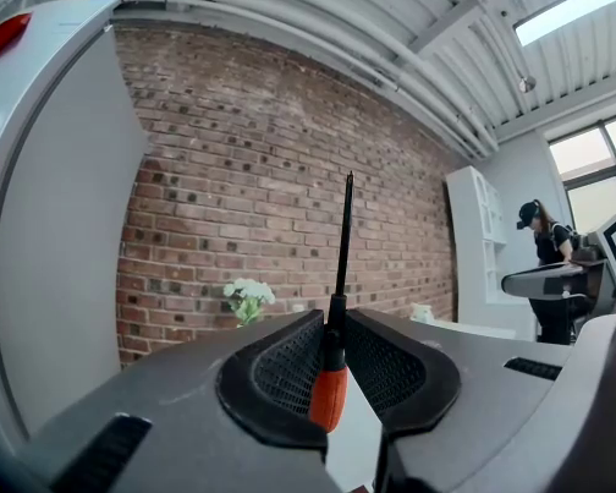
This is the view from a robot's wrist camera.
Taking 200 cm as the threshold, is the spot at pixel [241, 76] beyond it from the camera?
no
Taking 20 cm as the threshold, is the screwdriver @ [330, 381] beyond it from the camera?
no
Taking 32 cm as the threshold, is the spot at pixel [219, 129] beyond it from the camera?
yes
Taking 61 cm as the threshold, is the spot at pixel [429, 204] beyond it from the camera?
yes
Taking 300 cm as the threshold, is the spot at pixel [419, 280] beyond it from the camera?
no
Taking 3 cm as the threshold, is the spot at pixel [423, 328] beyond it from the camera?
yes
